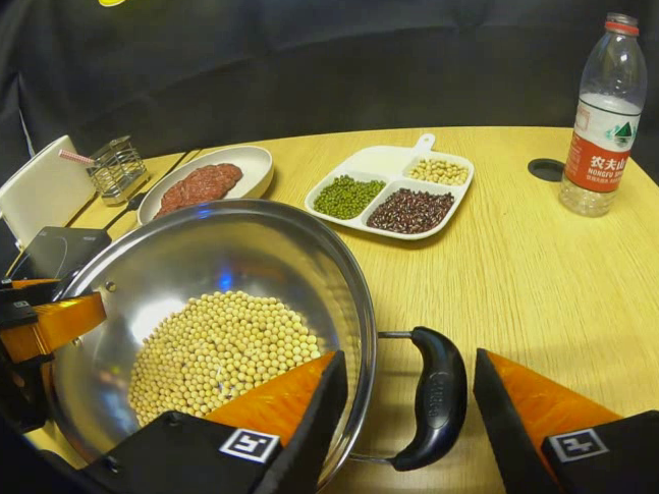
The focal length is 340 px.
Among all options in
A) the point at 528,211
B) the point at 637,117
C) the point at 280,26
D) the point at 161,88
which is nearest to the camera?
the point at 637,117

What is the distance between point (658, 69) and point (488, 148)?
374 millimetres

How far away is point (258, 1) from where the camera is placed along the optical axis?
39.1cm

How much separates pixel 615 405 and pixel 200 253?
33.7cm

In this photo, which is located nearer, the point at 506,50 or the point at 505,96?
the point at 506,50

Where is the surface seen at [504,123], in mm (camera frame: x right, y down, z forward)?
(277, -229, 439)

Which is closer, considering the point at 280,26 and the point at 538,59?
the point at 538,59

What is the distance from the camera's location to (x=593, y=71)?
16.9 centimetres

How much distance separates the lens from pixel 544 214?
0.270 meters

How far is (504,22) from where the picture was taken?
31.9 cm

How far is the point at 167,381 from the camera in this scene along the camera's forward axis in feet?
0.707

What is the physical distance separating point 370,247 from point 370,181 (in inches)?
4.11

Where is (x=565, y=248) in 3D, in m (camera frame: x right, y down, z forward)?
(0.205, 0.005, 0.232)

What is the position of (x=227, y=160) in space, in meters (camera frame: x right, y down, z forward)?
(-0.170, -0.151, 0.493)

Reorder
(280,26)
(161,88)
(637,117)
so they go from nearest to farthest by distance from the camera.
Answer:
(637,117)
(280,26)
(161,88)

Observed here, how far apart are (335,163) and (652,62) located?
570 mm

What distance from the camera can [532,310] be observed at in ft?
0.663

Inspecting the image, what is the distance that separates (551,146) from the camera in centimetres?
36.4

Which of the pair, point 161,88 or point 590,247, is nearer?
point 590,247

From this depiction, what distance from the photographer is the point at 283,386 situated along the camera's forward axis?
121 millimetres

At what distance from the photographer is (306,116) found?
0.537 metres

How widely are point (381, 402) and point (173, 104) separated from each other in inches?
27.19

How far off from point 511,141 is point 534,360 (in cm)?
37.0
